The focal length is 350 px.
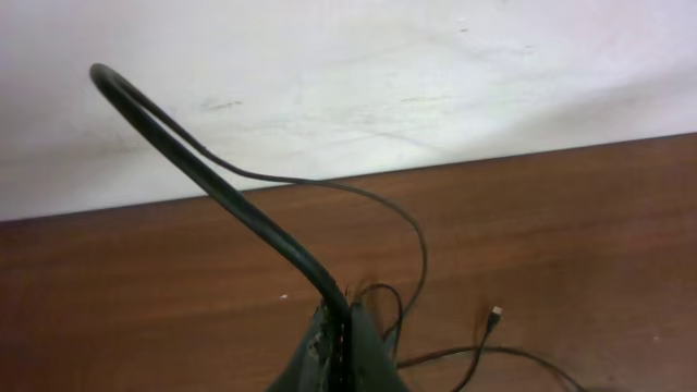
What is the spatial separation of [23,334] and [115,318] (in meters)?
0.104

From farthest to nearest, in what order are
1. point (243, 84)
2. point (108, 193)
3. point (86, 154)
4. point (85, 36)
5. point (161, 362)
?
1. point (108, 193)
2. point (161, 362)
3. point (86, 154)
4. point (243, 84)
5. point (85, 36)

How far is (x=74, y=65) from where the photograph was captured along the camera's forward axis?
0.265m

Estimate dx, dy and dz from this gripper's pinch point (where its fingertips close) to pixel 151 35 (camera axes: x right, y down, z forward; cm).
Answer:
(-14.0, -14.9, 15.5)

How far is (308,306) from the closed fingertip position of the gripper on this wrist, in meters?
0.336

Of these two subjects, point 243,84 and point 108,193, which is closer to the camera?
point 243,84

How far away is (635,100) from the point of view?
41.2 cm

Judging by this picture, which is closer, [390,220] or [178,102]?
[178,102]

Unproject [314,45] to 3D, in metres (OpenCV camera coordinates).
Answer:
(-0.028, -0.120, 0.278)

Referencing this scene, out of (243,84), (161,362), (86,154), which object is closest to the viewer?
(243,84)

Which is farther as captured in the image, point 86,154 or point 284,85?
point 86,154

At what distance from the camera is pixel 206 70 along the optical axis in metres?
0.286

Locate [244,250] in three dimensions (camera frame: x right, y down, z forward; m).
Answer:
(-0.131, 0.068, 0.442)

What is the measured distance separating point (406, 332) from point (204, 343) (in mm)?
230

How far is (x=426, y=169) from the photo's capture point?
48.7cm

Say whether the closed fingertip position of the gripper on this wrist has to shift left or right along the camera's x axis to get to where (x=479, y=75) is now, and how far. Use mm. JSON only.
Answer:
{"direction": "right", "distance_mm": 125}

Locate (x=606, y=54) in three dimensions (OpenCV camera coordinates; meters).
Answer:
(0.244, -0.135, 0.332)

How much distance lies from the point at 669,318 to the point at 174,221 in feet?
1.997

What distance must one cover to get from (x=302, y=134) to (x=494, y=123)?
225 millimetres

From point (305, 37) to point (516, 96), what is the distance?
0.236 m

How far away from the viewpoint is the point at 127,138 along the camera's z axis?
13.76 inches

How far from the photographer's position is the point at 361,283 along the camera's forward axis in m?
0.424

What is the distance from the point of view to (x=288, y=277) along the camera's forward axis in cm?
42.9

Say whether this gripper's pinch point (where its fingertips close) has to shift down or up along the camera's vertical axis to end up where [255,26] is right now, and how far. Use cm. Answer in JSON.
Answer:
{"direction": "up", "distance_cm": 15.7}

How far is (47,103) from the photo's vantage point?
29.5 cm

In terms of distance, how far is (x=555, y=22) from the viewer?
28.8cm

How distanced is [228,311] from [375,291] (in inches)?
6.86
